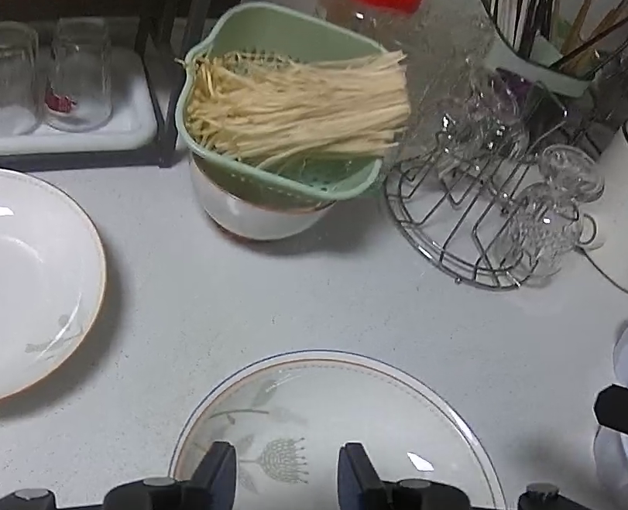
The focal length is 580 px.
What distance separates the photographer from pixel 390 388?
358mm

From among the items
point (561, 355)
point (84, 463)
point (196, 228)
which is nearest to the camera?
point (84, 463)

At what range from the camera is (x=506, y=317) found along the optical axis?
48.8 cm

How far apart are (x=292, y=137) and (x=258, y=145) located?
0.023m

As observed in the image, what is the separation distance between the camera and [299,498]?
1.012ft

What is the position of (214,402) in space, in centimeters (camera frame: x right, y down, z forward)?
(-5.4, 7.9, 30.3)

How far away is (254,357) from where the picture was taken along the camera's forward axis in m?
0.372

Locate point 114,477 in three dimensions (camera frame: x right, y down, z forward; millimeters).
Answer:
(-108, 120, 287)

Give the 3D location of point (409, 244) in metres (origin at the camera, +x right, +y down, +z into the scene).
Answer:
(0.083, -0.010, 0.503)

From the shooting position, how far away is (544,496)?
0.315 feet

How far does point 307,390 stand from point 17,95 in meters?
0.328

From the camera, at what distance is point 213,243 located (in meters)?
0.426

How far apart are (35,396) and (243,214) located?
17.5 centimetres

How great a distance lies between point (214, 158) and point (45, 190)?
11.8 cm

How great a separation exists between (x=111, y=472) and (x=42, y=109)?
0.305 metres

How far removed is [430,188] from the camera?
22.44 inches

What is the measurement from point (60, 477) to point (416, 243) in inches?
13.56

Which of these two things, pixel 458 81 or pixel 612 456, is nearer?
pixel 612 456

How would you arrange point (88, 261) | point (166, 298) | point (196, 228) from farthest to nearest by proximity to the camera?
point (196, 228) > point (166, 298) > point (88, 261)

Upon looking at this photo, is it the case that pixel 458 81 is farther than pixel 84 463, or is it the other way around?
pixel 458 81

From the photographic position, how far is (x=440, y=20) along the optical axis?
20.86 inches

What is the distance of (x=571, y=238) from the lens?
469 millimetres

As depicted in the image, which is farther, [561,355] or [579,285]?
[579,285]
